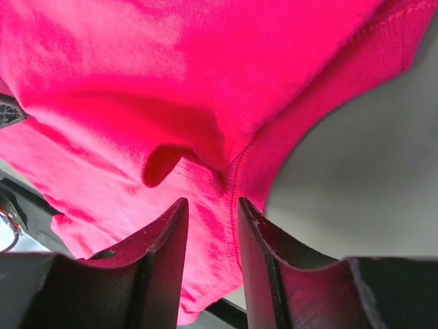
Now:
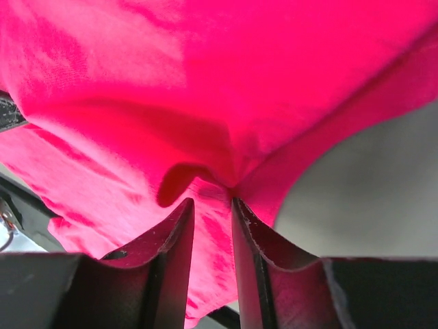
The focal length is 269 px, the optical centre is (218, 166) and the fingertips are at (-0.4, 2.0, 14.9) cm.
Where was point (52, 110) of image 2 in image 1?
[49, 101]
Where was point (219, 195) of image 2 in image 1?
[208, 179]
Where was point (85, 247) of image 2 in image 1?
[87, 244]
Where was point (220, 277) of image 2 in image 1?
[215, 267]
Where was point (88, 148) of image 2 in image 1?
[81, 134]
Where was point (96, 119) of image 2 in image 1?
[89, 107]
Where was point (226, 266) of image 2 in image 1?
[220, 254]
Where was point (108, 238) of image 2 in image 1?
[108, 234]
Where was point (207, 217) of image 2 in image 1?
[201, 205]
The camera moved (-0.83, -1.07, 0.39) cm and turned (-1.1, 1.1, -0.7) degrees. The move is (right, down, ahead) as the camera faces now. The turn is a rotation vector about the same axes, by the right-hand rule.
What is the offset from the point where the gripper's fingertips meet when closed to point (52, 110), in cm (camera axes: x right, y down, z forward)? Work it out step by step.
Same point in image 1: (49, 101)
Lens distortion: small
Corrected for the turn = (49, 101) rotated by (1.1, -1.1, 0.7) degrees = (42, 93)
Disparity in y = 93 - 110 = -17 px
Pixels from centre = 93 - 166 = -73 px
Depth = (focal length * move down - pixels from centre * move ahead) / disparity = (269 * (-1.07) - (-73) * 0.39) / (-17) = (-287.83 - (-28.47)) / (-17) = -259.36 / (-17) = 15.3 cm
Right of the camera: about -9.6 cm
Down from the camera: about -3.3 cm
From the fingertips = (right, down, depth) - fingertips = (-9.6, -3.3, 15.3) - (-0.4, 2.0, 14.9) = (-9.2, -5.3, 0.4) cm
Is that point where the fingertips would close? no
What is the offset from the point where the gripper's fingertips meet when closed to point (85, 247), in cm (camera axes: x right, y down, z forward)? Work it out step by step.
Same point in image 1: (87, 244)
Lens distortion: small
Corrected for the turn = (87, 244) rotated by (1.1, -1.1, 0.7) degrees = (80, 238)
Disparity in y = 238 - 247 = -9 px, too small to triangulate
Depth: about 33.9 cm
Right of the camera: about -17.0 cm
Down from the camera: about 10.3 cm
From the fingertips = (right, down, depth) - fingertips = (-17.0, 10.3, 33.9) - (-0.4, 2.0, 14.9) = (-16.6, 8.3, 19.0) cm
Is that point where the fingertips would close? no
